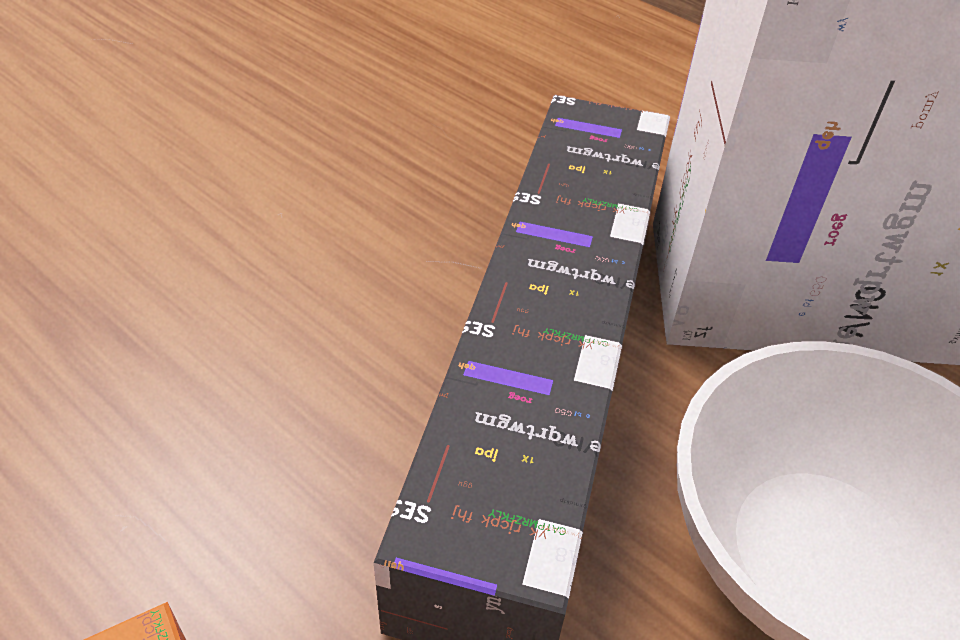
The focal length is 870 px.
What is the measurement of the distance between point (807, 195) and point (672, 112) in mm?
145

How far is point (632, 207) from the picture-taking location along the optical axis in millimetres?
261

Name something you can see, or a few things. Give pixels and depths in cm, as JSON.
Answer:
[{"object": "bowl", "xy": [827, 492], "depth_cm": 23.2}]

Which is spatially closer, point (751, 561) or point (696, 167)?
point (751, 561)

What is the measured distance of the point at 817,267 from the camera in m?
0.244

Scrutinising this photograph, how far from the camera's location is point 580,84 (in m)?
0.373

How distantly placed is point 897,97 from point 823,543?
0.363 ft

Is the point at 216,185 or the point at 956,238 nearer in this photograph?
the point at 956,238

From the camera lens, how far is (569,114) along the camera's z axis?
11.53 inches

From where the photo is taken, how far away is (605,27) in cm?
40.7

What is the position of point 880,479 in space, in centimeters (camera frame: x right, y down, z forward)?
(10.6, 4.2, 23.2)

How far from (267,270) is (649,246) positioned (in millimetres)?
130

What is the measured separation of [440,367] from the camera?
0.860 ft

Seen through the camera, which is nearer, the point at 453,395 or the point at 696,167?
the point at 453,395

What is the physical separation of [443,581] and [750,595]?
2.47 inches

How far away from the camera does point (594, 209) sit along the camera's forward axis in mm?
259

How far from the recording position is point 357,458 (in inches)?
9.41

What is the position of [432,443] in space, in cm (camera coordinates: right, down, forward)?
(-1.1, 2.8, 20.0)
